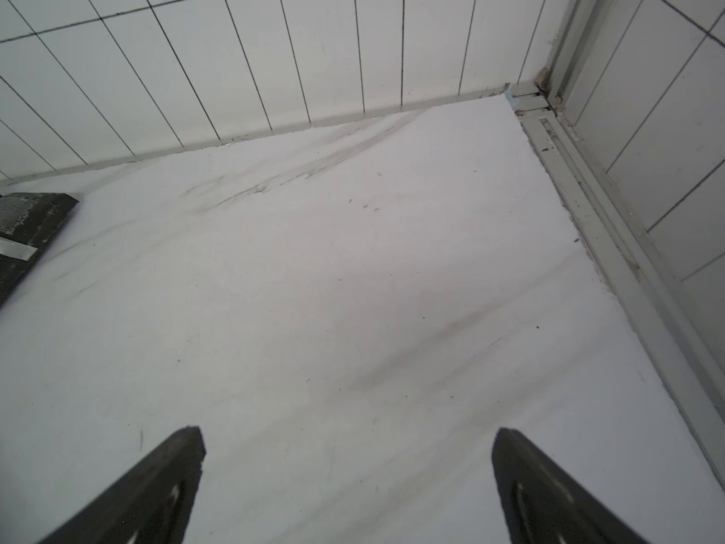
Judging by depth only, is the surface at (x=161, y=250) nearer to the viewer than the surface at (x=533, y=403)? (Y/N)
N.
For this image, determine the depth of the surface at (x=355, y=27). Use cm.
~34.5 cm.
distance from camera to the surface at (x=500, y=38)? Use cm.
~36.2 cm.
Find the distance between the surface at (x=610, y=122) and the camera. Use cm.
~34.6 cm.
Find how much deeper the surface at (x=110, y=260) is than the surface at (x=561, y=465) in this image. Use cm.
~11.6 cm.
